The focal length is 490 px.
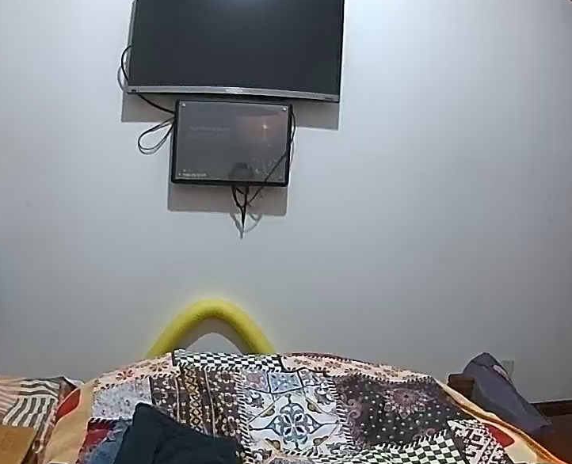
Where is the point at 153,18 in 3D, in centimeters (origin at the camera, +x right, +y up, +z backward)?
(-45.1, 76.3, -155.0)

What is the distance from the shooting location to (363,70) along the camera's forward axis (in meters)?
1.740

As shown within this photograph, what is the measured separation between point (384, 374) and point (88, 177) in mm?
1203

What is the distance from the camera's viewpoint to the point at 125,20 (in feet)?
5.247

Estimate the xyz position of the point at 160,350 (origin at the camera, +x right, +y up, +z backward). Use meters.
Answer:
(-0.457, -0.418, -1.689)

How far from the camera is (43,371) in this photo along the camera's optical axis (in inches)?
64.96

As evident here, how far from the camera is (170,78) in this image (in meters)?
1.581

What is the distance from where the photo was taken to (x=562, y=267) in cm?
195.9

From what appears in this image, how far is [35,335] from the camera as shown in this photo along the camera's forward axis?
5.368 feet

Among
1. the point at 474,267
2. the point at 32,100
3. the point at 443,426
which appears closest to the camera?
the point at 443,426

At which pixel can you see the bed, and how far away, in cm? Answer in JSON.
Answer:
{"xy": [367, 422], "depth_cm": 86.2}

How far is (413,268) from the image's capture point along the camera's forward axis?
1.844 m

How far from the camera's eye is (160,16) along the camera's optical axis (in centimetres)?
155.3

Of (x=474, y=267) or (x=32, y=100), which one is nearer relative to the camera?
(x=32, y=100)

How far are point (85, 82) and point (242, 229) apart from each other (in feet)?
2.589

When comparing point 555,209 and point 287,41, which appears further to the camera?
point 555,209

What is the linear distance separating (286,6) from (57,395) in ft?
4.691

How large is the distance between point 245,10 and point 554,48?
1.344m
